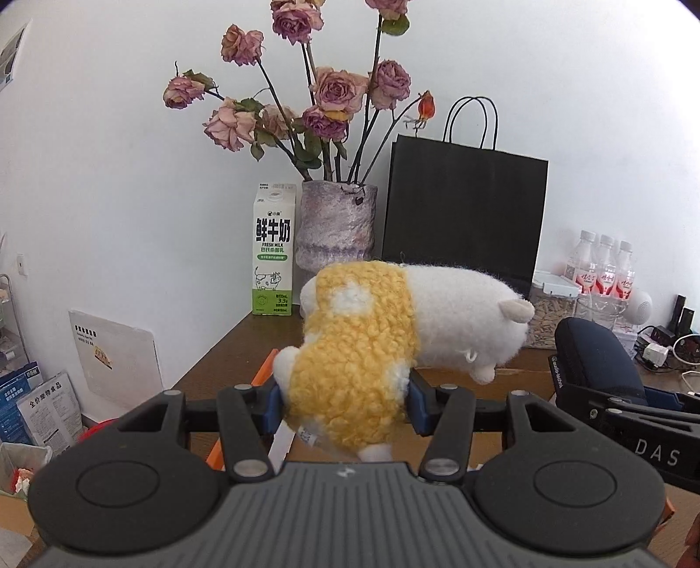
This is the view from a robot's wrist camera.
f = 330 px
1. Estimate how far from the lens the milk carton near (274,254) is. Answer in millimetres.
The range from the camera to the milk carton near (274,254) is 554mm.
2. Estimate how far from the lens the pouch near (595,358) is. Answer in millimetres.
The range from the camera to the pouch near (595,358) is 151mm.
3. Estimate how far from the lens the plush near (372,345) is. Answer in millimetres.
The range from the camera to the plush near (372,345) is 123mm.
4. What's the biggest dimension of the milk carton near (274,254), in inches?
The span of the milk carton near (274,254) along its longest direction is 9.4in.
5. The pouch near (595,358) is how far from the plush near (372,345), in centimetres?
The straight-line distance between the plush near (372,345) and the pouch near (595,358) is 14.2cm.
